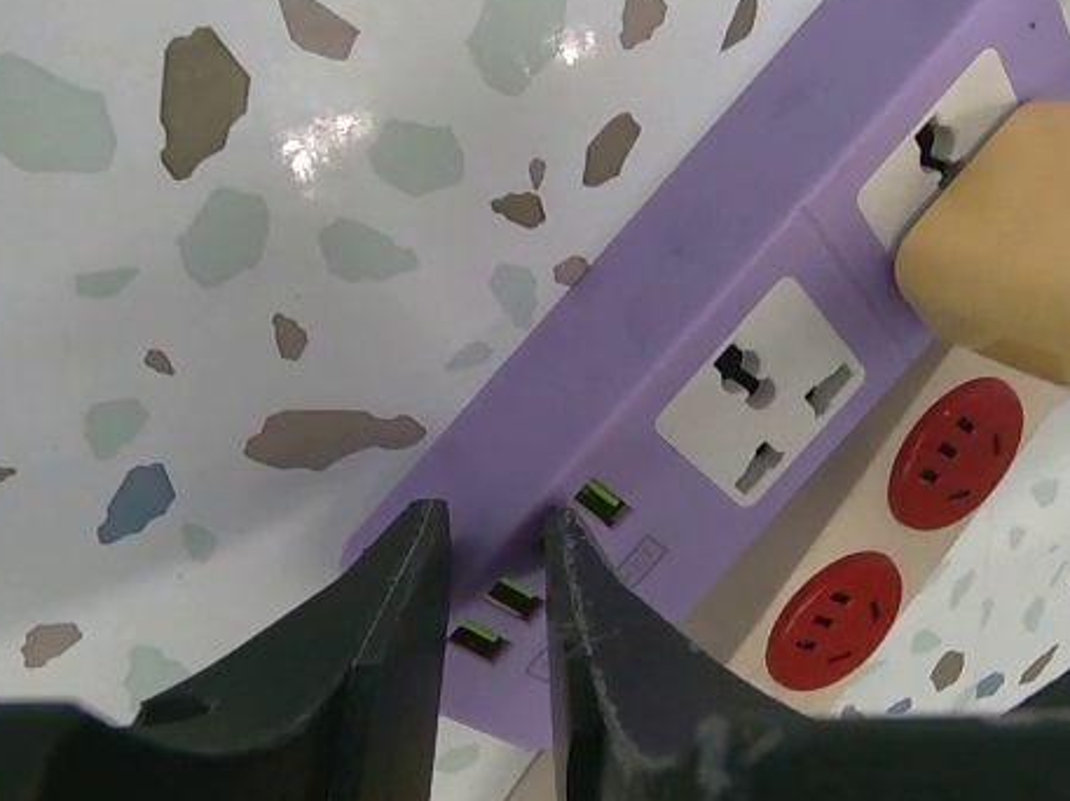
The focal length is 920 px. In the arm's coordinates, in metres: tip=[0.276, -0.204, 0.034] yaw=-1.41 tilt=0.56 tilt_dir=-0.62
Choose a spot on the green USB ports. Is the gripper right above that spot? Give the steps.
Green USB ports: pixel (600, 495)
Spot straight below the gripper: (493, 516)
Gap right in the picture ~ 0.017 m
Gap up in the picture ~ 0.002 m
Picture right, in the arm's axes = (cos(yaw), sin(yaw)) = (cos(-1.41), sin(-1.41)) = (0.160, -0.987)
Picture up, in the arm's axes = (-sin(yaw), cos(yaw)) = (0.987, 0.160)
Move = gap right * picture right + gap up * picture up = 0.017 * (0.160, -0.987) + 0.002 * (0.987, 0.160) = (0.005, -0.016) m
New position = tip + move = (0.276, -0.204) + (0.005, -0.016) = (0.281, -0.220) m
Distance to move = sqrt(0.005**2 + (-0.016)**2) = 0.017 m
Lined up (within 0.02 m)? 0.017 < 0.02, so yes
